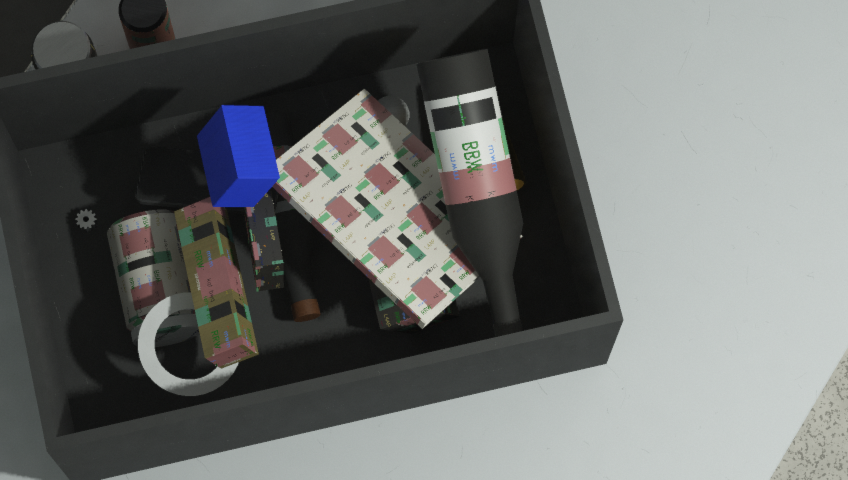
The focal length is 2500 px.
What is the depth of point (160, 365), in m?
2.662
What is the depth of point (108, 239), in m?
2.744
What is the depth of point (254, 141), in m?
2.597
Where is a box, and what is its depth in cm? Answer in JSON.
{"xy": [264, 244], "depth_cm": 263.0}
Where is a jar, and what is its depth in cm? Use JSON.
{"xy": [151, 273], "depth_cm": 270.0}
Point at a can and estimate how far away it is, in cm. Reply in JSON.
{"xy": [145, 22], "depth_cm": 272.4}
